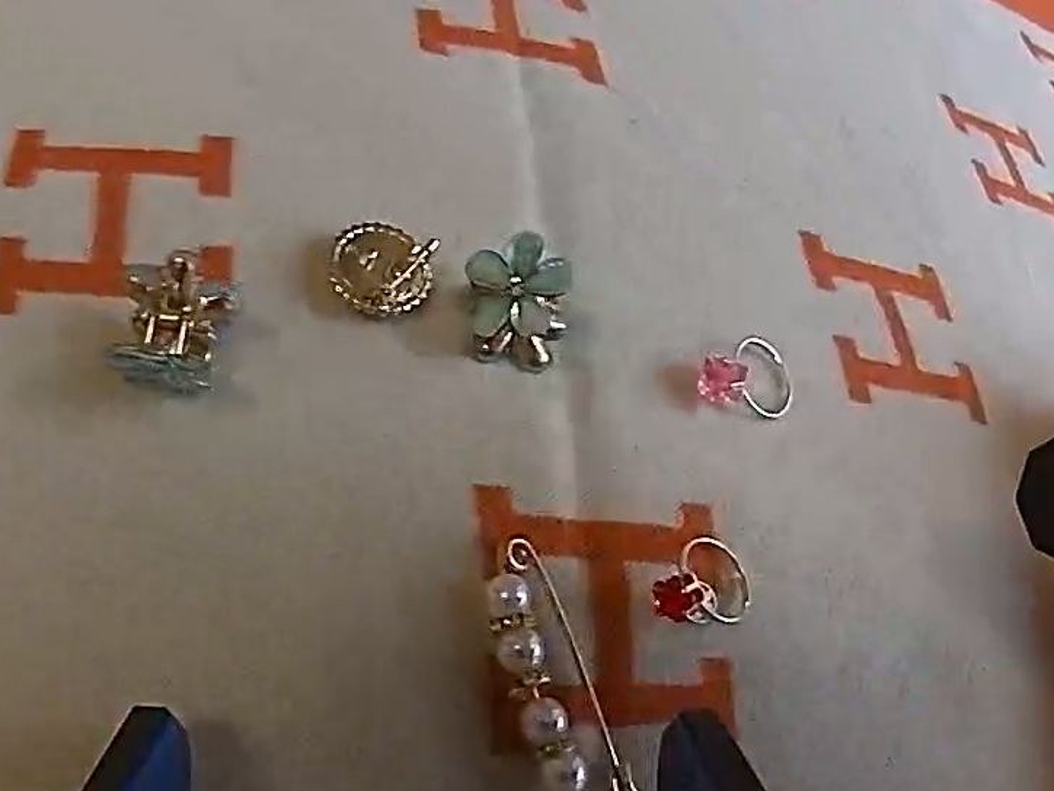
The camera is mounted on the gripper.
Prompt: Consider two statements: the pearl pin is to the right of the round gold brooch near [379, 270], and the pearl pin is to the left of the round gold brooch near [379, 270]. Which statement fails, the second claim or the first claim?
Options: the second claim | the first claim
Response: the second claim

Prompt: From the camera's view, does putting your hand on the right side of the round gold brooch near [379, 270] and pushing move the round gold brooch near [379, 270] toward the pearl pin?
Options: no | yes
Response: no

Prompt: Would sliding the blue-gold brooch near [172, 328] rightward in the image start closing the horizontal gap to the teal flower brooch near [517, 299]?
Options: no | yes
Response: yes

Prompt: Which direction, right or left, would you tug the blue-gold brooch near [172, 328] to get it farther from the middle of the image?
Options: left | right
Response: left

